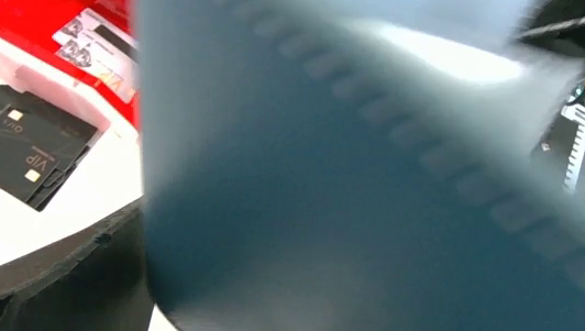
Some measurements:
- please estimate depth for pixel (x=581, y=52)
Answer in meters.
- approximately 0.119 meters
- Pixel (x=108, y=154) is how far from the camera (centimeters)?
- approximately 44.8 centimeters
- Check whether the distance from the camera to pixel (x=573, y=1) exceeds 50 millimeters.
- yes
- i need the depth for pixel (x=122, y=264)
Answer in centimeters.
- approximately 11.5 centimeters
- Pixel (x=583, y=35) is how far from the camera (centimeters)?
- approximately 11.5 centimeters
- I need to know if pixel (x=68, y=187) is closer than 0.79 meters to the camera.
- yes
